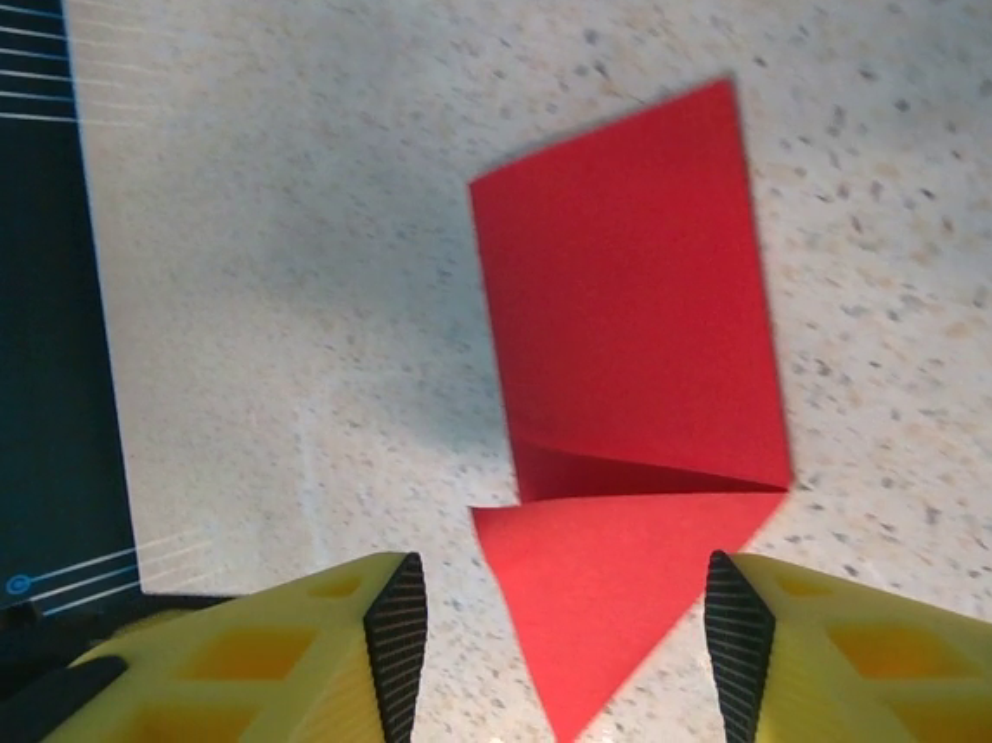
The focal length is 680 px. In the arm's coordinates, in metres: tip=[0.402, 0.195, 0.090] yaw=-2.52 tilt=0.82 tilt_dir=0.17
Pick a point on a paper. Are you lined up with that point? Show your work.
Paper: at (625, 345)
Where the gripper would land if lowered straight down: (819, 453)
Error right in the image ≈ -0.055 m
Error up in the image ≈ 0.020 m
Image right, in the arm's axes = (cos(yaw), sin(yaw)) = (cos(-2.52), sin(-2.52)) = (-0.813, -0.582)
Image up, in the arm's axes = (-sin(yaw), cos(yaw)) = (0.582, -0.813)
Move = error right * image right + error up * image up = -0.055 * (-0.813, -0.582) + 0.020 * (0.582, -0.813) = (0.056, 0.016) m
Goal = tip + move = (0.402, 0.195) + (0.056, 0.016) = (0.458, 0.211) m
Length of the move = sqrt(0.056^2 + 0.016^2) = 0.058 m
Lined up (within 0.02 m)? 0.058 >= 0.02, so no
